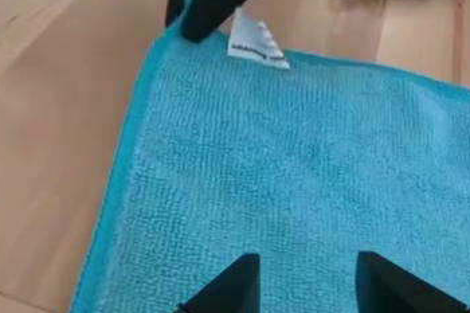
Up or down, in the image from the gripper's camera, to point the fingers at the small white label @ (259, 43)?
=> up
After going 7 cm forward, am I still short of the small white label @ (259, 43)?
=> yep
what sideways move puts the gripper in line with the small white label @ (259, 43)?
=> 1.3 cm to the left
